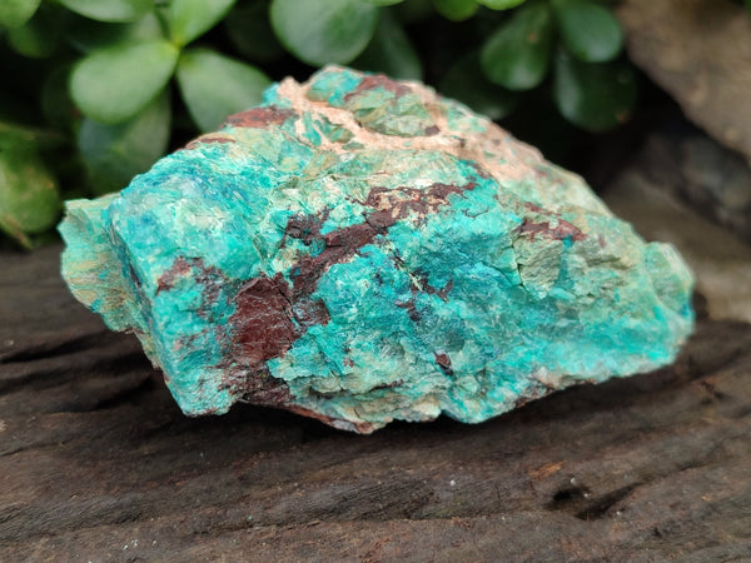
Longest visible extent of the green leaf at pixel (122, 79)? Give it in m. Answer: 0.027 m
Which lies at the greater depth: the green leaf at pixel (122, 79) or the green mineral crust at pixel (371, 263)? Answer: the green leaf
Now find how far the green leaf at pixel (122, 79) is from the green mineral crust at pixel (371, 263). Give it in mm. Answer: 83 mm
